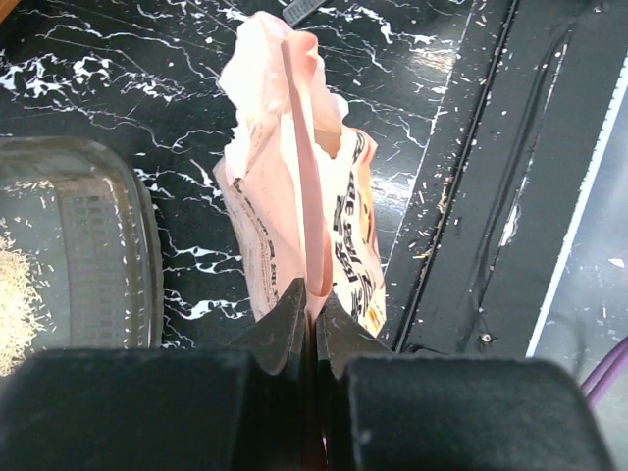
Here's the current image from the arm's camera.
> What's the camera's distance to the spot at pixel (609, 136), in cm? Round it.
39cm
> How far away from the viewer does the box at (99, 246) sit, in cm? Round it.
33cm
